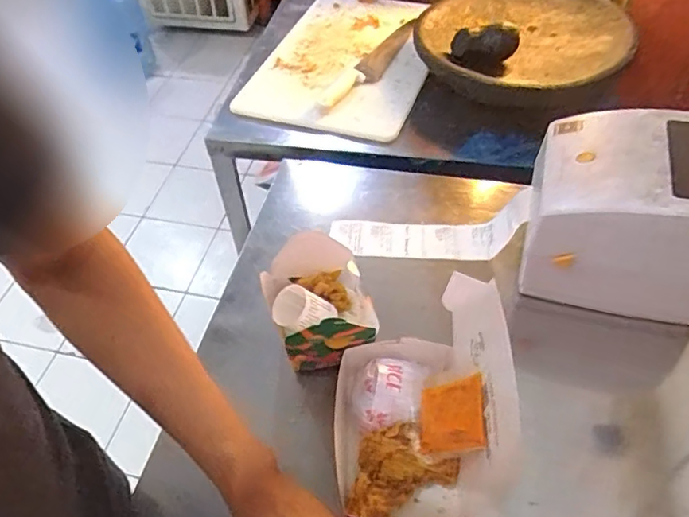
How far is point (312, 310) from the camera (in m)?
0.584
